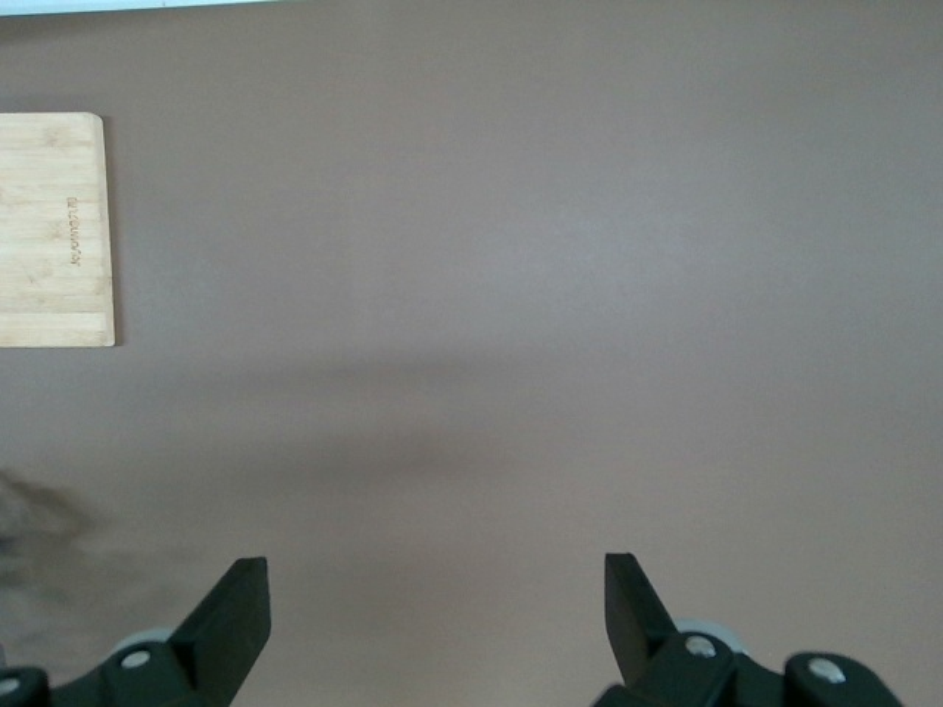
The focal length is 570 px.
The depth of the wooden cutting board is 591 mm.
